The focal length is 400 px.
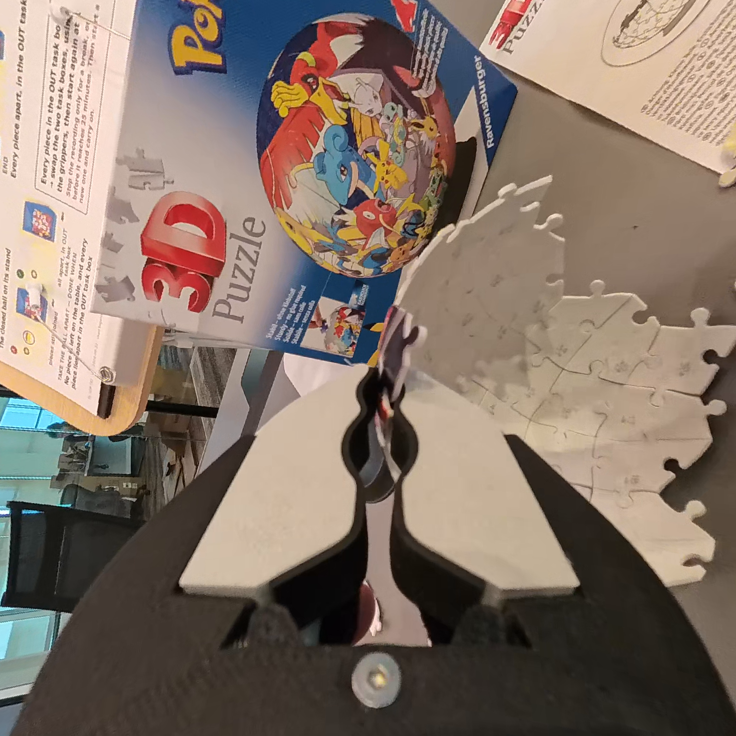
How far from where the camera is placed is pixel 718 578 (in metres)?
0.13

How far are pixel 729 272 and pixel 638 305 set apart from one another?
0.103 ft

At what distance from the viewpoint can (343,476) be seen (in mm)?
81

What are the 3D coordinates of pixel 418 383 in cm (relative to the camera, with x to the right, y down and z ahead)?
(1.5, 0.5, 11.3)

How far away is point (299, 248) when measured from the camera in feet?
0.73

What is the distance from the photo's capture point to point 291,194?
0.697 ft

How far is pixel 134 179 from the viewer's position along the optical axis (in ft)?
0.59

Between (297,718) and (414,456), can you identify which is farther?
(414,456)

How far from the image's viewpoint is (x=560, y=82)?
232 mm

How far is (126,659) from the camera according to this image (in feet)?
0.17

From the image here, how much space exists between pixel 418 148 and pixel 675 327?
0.16 meters

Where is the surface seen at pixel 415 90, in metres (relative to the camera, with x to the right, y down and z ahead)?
(0.026, -0.146, 0.227)

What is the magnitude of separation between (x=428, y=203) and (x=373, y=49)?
0.254 ft

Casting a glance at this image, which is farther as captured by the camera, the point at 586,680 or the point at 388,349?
the point at 388,349

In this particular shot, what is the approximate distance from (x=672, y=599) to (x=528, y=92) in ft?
0.92

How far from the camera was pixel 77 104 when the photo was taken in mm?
274

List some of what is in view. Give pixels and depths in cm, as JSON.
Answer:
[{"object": "part-built puzzle ball", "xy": [487, 283], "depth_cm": 16.2}, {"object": "white instruction leaflet", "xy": [711, 23], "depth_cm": 17.3}, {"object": "blue puzzle box", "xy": [295, 137], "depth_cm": 20.5}, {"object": "wooden board", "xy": [132, 394], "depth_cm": 31.7}]

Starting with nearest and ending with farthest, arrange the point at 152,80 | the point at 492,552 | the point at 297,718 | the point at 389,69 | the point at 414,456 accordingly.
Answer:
the point at 297,718 < the point at 492,552 < the point at 414,456 < the point at 152,80 < the point at 389,69
